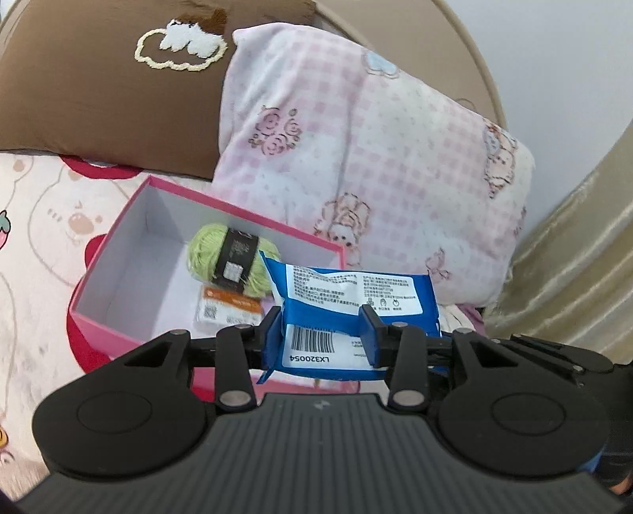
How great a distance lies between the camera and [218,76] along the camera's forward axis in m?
0.372

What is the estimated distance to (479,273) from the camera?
54.8 centimetres

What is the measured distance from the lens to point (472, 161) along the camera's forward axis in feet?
1.539

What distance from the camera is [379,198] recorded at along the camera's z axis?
46.4 centimetres

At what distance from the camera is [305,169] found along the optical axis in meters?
0.416

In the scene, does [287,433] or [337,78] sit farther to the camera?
[337,78]

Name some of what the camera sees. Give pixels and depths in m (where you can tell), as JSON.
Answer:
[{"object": "brown pillow", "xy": [99, 91], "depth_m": 0.327}, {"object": "orange-labelled pack", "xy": [225, 312], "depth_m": 0.348}, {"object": "pink box", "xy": [95, 328], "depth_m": 0.201}, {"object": "gold curtain", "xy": [574, 257]}, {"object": "pink checked pillow", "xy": [376, 157], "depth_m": 0.439}, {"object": "blue packet", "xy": [356, 292], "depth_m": 0.172}]

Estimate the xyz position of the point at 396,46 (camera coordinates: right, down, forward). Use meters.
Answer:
(0.138, -0.359, 0.435)

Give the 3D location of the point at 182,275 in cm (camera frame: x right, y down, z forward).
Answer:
(-19.2, 4.4, 38.2)

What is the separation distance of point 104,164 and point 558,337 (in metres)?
1.181

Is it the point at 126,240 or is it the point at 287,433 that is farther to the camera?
the point at 126,240

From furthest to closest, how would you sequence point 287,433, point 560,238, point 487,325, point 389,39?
point 487,325 > point 560,238 > point 389,39 > point 287,433

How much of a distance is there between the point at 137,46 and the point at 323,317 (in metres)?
0.485

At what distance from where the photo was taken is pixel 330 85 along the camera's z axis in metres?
0.374

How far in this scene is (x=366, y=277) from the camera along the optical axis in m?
0.186

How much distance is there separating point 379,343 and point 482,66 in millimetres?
593

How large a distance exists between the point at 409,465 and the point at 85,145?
56.9cm

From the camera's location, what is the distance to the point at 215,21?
13.25 inches
